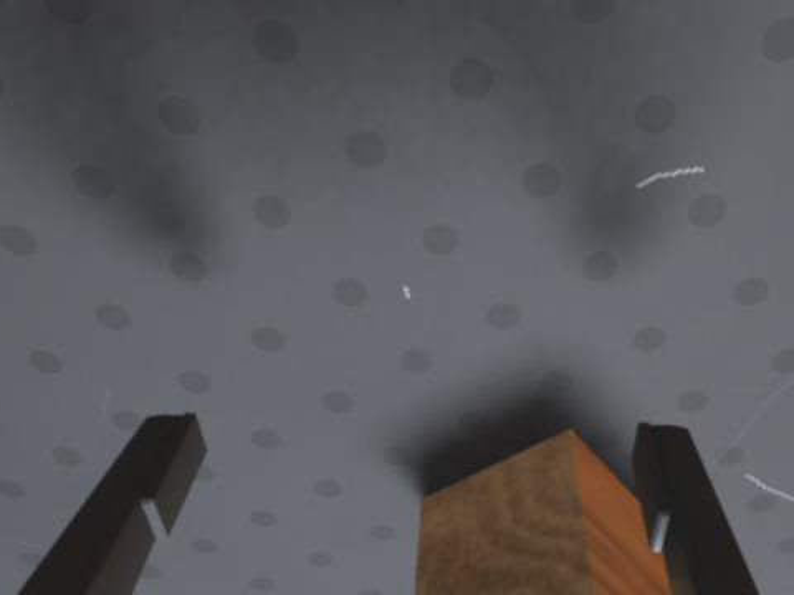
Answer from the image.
[request] fingers to the cube seen at x=538, y=529 how far
I need it in meters.
[reply] 0.042 m
[request] To get my fingers lined up with the spot at pixel x=222, y=518, which way and how far do I move sideways? I need it in meters.
[reply] 0.050 m left
[request] What lateral correction lines the TCP up with the spot at pixel x=586, y=286? I need it in meters.
[reply] 0.027 m right
[request] how far do the fingers have to go forward to get to the spot at pixel x=586, y=286
I need it in meters.
[reply] 0.029 m
[request] How far back from the lens is the spot at pixel x=222, y=518? I need it in meters.
[reply] 0.160 m
